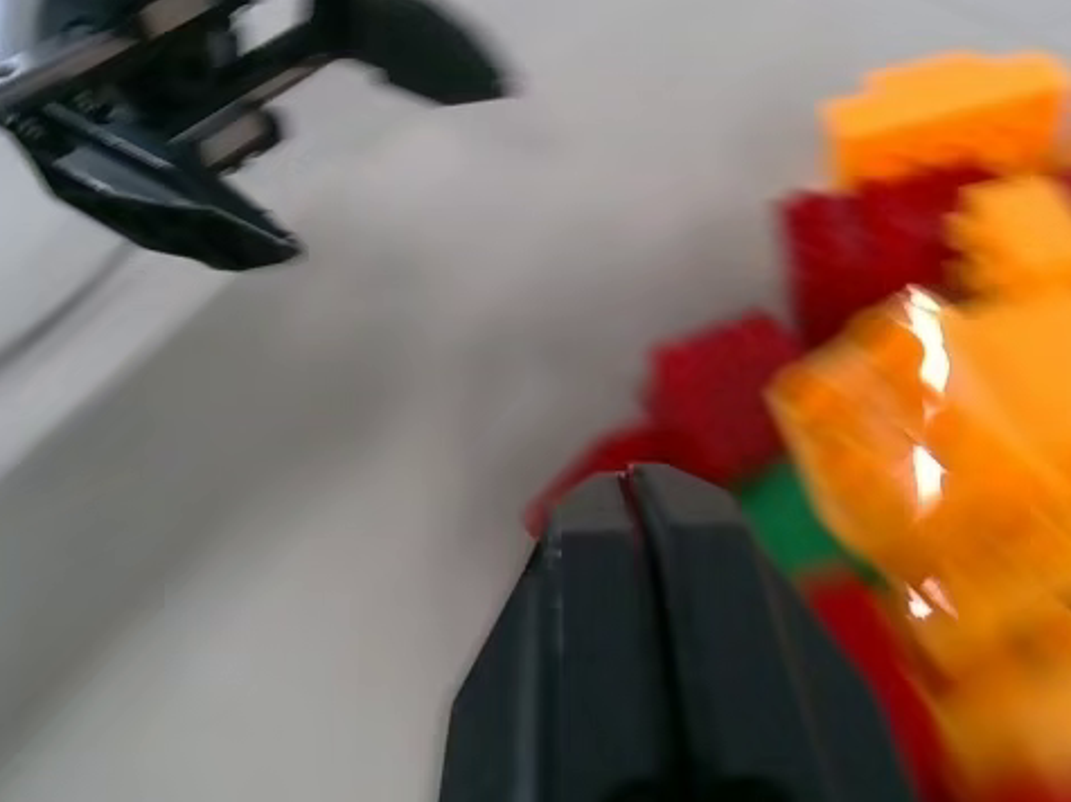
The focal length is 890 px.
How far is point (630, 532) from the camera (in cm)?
7.5
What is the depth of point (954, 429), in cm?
13.0
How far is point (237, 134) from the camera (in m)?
0.229
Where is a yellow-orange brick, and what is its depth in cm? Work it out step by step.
Position in the image: (945, 111)
Edges: (824, 125), (1069, 105)
Size in pixels = sqrt((1069 - 824)^2 + (125 - 105)^2) = 246 px
Real size: about 5.9 cm
Distance = focal length * real size / size in pixels = 890 * 5.9 / 246 = 21.3 cm
